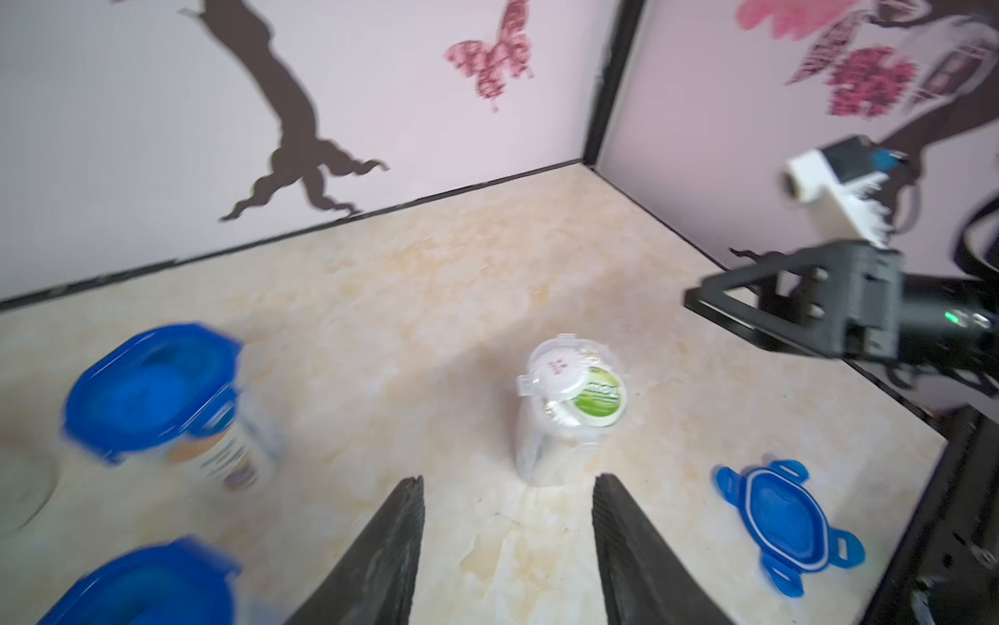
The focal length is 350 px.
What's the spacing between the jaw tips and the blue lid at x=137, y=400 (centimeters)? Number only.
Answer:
25.3
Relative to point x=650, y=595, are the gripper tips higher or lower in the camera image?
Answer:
higher
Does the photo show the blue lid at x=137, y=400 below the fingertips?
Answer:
no
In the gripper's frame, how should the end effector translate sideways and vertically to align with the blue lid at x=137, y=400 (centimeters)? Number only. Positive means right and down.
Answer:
-22.4, 5.9
